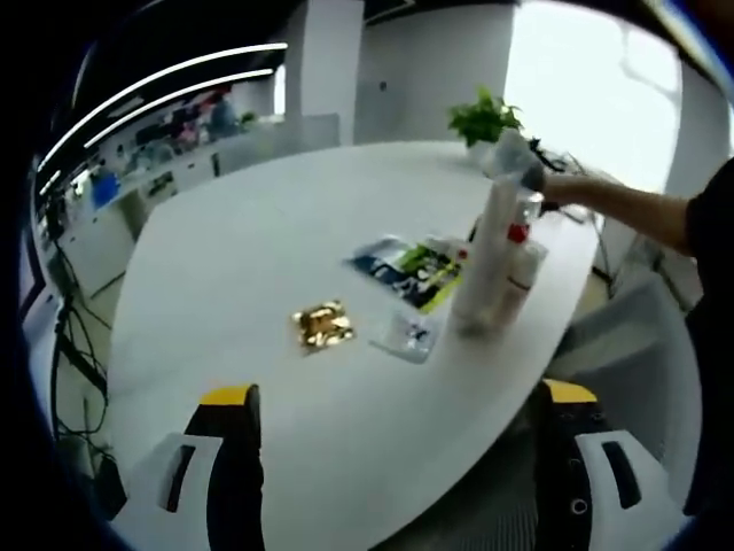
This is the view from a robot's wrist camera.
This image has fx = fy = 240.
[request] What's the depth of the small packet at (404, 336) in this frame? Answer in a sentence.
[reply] The small packet at (404, 336) lies at roughly 27.0 cm from the camera.
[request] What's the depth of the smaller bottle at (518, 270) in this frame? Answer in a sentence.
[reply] The smaller bottle at (518, 270) lies at roughly 21.9 cm from the camera.
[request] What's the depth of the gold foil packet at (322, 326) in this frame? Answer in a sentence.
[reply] The gold foil packet at (322, 326) lies at roughly 27.4 cm from the camera.
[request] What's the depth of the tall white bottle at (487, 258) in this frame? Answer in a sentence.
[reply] The tall white bottle at (487, 258) lies at roughly 20.3 cm from the camera.
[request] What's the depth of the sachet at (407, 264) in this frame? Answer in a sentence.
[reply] The sachet at (407, 264) lies at roughly 36.5 cm from the camera.
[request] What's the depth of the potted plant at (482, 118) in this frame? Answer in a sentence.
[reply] The potted plant at (482, 118) lies at roughly 79.6 cm from the camera.
